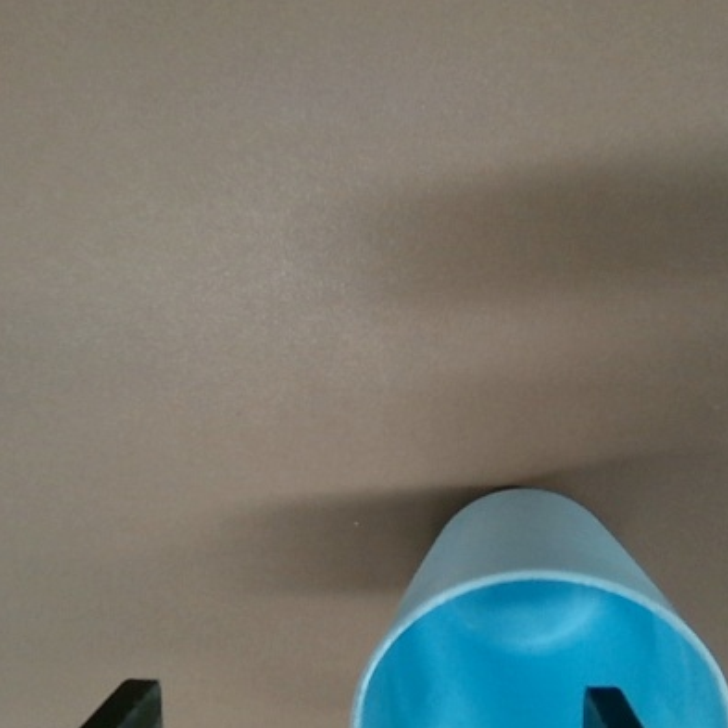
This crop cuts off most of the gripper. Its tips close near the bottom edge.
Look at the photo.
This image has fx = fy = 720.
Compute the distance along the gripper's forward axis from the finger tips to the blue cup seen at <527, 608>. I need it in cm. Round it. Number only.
6
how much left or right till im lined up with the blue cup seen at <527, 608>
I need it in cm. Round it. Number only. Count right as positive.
+4
